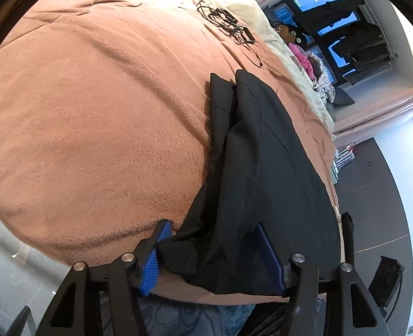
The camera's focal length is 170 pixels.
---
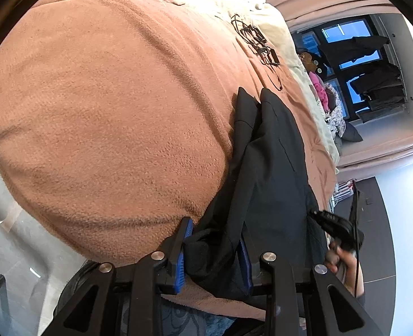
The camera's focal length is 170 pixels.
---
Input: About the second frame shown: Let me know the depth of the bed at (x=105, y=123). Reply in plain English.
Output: It's 89 millimeters away.
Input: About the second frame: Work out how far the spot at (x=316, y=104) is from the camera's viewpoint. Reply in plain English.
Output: It's roughly 1042 millimeters from the lens.
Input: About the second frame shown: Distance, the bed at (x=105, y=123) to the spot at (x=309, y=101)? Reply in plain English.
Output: Best guess: 1233 millimeters.
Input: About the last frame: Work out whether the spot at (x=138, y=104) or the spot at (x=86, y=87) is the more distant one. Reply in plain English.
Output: I think the spot at (x=138, y=104).
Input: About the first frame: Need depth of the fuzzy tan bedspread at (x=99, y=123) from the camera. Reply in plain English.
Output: Somewhere near 104 millimeters.
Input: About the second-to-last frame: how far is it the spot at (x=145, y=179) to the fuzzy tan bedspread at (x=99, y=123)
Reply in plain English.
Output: It's about 53 millimeters.
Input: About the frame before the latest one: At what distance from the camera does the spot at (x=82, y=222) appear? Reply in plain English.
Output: Estimated at 77 millimeters.
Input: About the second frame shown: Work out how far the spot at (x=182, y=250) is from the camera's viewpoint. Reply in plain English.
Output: Roughly 84 millimeters from the viewpoint.
